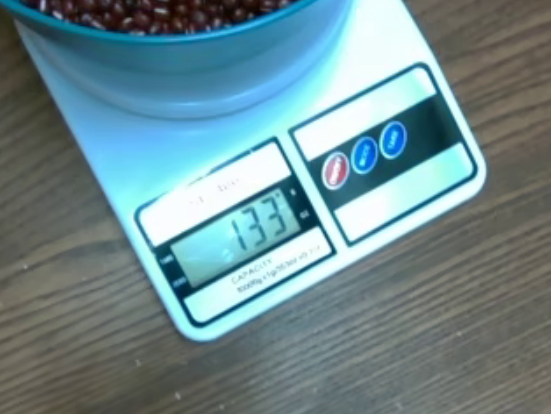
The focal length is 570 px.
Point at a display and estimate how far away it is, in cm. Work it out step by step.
Location: (257, 225)
Edges: (181, 266), (290, 208)
Size in pixels = sqrt((290 - 181)^2 + (266 - 208)^2) = 123 px
Physical size: about 5.1 cm
Distance from the camera = focal length * physical size / size in pixels = 570 * 5.1 / 123 = 23.6 cm
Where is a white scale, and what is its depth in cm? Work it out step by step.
Location: (269, 174)
Edges: (104, 190), (415, 24)
Size in pixels = sqrt((415 - 104)^2 + (190 - 24)^2) = 353 px
Physical size: about 15.0 cm
Distance from the camera = focal length * physical size / size in pixels = 570 * 15.0 / 353 = 24.2 cm
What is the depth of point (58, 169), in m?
0.253
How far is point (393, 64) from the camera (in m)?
0.242
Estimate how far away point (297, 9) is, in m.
0.158
